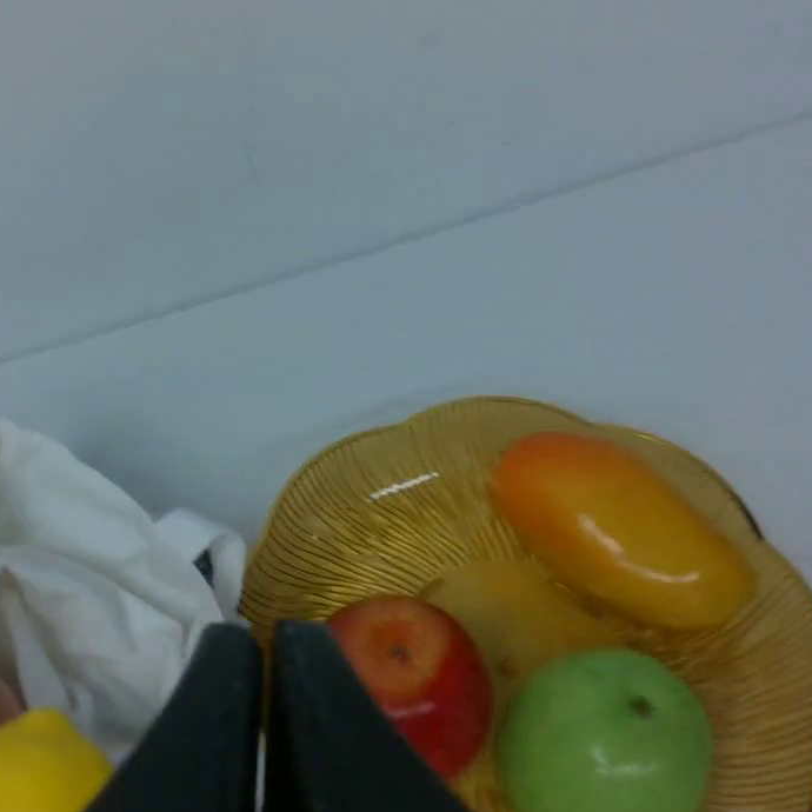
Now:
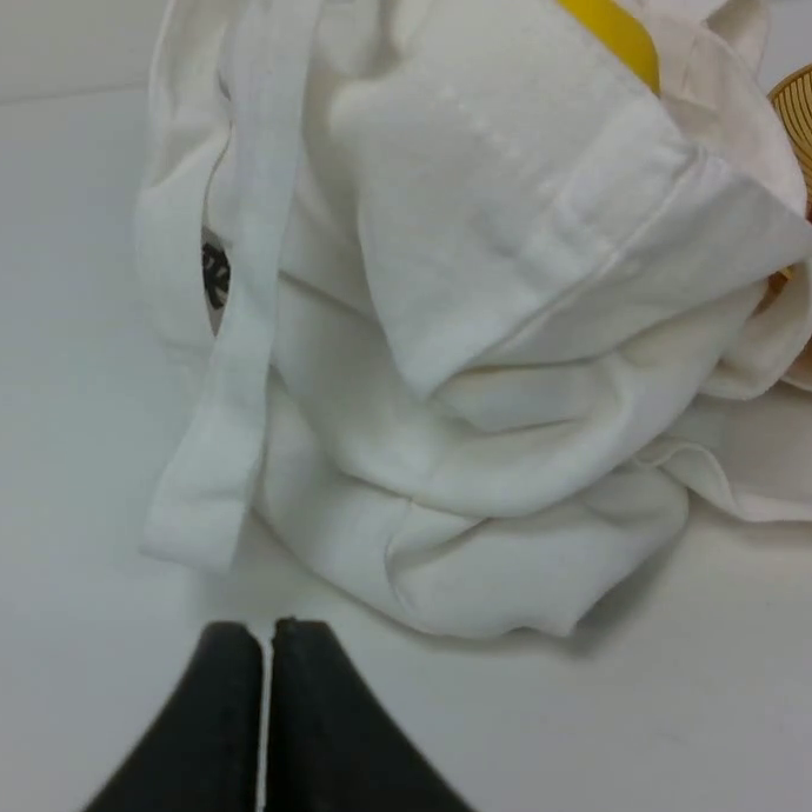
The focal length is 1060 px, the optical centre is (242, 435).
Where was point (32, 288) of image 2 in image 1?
out of view
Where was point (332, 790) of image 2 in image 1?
on the gripper
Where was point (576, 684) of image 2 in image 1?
out of view
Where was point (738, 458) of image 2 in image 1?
out of view
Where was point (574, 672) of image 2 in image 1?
out of view
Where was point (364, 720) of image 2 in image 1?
on the gripper
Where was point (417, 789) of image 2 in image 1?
on the gripper
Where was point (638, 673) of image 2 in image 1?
out of view
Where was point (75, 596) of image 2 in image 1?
out of view
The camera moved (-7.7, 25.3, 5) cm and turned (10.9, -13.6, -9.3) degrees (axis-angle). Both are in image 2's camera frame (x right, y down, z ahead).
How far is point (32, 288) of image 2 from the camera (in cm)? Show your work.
Match in image 1: out of view, so can't triangulate
Depth ≈ 40.8 cm
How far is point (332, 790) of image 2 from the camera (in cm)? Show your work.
Match in image 1: it moves with the camera, so can't triangulate
Depth ≈ 8.1 cm
